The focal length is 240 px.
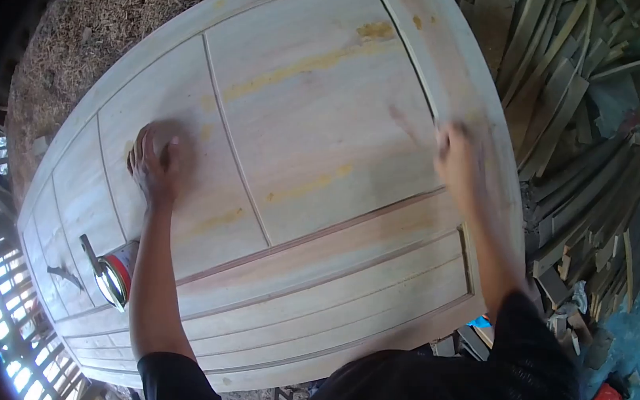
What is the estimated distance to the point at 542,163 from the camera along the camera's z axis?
3.905 feet

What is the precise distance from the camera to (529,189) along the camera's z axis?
1309 mm

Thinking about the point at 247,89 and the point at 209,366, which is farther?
the point at 209,366

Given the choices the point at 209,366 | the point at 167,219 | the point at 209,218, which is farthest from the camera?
the point at 209,366

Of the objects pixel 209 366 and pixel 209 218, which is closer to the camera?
pixel 209 218

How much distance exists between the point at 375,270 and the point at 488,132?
35.2 cm

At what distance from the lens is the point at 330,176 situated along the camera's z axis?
39.8 cm

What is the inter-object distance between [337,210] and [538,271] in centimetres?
165.7

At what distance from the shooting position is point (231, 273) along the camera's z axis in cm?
41.6

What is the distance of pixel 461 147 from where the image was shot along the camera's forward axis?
0.32 m

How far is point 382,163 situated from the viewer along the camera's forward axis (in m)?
0.39

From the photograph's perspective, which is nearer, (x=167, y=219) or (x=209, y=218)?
(x=167, y=219)

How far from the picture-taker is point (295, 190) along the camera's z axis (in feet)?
1.32

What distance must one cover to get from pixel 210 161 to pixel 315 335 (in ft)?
1.28

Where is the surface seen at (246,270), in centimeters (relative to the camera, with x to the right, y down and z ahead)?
(-13.7, 12.6, 41.7)

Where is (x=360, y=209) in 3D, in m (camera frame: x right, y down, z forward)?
(0.067, 0.016, 0.405)

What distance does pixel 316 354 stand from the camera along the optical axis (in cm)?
45.0

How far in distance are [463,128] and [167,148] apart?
0.49 m

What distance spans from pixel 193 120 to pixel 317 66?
0.23m

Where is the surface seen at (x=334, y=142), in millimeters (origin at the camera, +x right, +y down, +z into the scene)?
(23, -93, 388)

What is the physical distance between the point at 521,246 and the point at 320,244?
1.476 ft

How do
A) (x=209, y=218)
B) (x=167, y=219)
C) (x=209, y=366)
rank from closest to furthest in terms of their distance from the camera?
1. (x=167, y=219)
2. (x=209, y=218)
3. (x=209, y=366)

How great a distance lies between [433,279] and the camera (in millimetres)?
425
